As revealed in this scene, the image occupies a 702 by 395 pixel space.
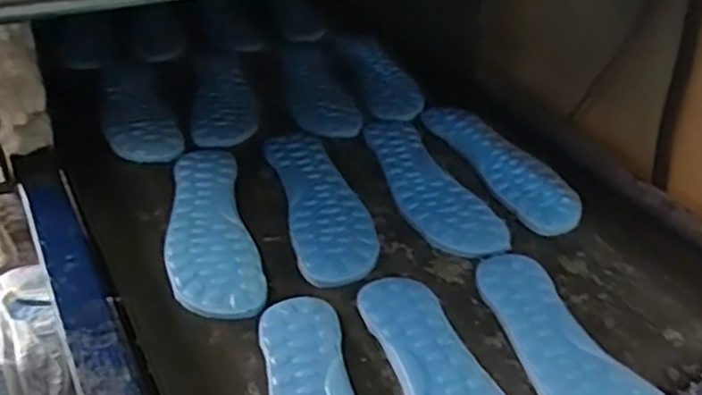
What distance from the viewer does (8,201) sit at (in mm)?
1715

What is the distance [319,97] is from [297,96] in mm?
28

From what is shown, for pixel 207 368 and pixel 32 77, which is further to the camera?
pixel 32 77

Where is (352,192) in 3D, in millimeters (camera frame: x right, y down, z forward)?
(1, -5, 733)

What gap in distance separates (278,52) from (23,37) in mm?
410

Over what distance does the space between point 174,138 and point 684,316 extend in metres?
0.53

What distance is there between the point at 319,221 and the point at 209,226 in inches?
4.11

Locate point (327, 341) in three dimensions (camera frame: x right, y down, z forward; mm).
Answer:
(-19, 114, 564)

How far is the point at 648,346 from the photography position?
58.6cm

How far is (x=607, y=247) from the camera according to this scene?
0.68 meters

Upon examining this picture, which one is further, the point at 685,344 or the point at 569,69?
the point at 569,69

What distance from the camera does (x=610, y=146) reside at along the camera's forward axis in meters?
0.85

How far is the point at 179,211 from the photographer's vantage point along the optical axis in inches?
27.32

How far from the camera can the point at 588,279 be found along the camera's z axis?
0.64 meters

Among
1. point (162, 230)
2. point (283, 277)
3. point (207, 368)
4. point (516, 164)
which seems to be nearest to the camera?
point (207, 368)

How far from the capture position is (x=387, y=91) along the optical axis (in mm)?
939

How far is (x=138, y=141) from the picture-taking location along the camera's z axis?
78.5 cm

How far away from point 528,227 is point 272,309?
279 mm

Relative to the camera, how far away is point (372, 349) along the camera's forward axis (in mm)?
572

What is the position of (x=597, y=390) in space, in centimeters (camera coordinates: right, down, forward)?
(18.2, 14.2, 52.7)

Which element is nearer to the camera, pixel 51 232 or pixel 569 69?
pixel 51 232

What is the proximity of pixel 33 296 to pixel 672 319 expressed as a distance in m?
0.82

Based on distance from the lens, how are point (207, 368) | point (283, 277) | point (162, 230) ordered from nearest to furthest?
1. point (207, 368)
2. point (283, 277)
3. point (162, 230)
